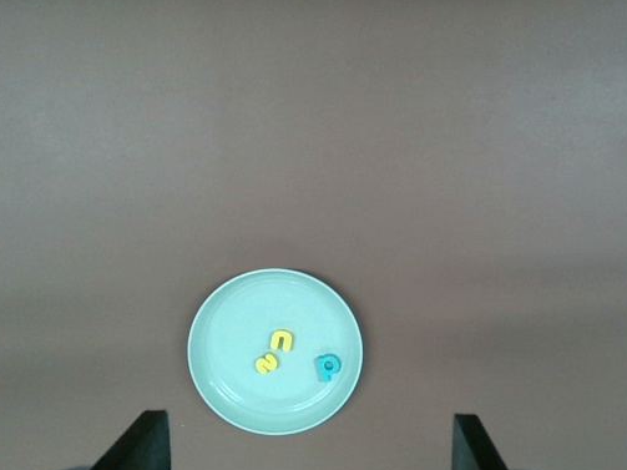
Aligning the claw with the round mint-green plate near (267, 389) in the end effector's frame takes 8.0 centimeters left and 15.4 centimeters down.
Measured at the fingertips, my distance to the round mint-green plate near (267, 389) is 43.1 centimeters.
